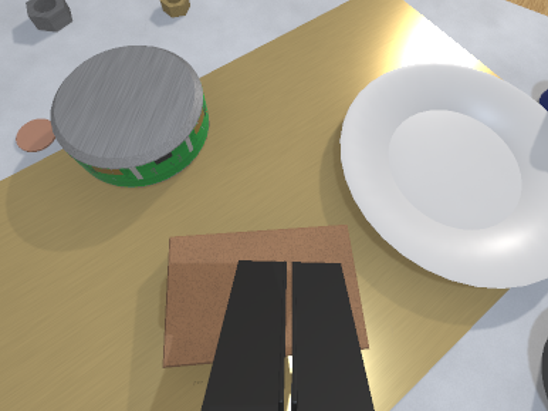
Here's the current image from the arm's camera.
Input: From the wrist camera, does the box at [213, 276] show up left or right of the gripper?
Output: The lateral correction needed for the box at [213, 276] is to the left.
Input: Does the coin at [36, 135] lie closer than 10 cm to the tips of the claw?
Output: No
Input: how much left or right till im lined up with the nut at [53, 17]
(in centimetres)
Output: The left/right gap between the gripper fingers and the nut at [53, 17] measures 17.7 cm left.
Input: What is the two-direction offset between the gripper axis and the can at [131, 115] (centimetres)?
Output: To line the gripper up with the can at [131, 115], it should move 8.7 cm left and 3.1 cm up.
Input: Determine whether pixel [263, 216] or pixel [308, 83] is closer to the gripper's fingertip.
Output: Of the two candidates, pixel [263, 216] and pixel [308, 83], the one nearest the TCP is pixel [263, 216].
Input: Are the gripper and the plate at [466, 175] aligned to within 4 cm?
Output: No
Input: What is the remaining forward travel for the fingers to reach the nut at [53, 17] (centimetres)?
Output: Looking down the gripper's axis, the fingertips are behind the nut at [53, 17] by 17.5 cm.
Input: The nut at [53, 17]: how far above or below the gripper axis, as the wrist camera sees it (centimetres)?
Output: According to the wrist camera, the nut at [53, 17] sits relative to the claw's center line at 8.8 cm up.
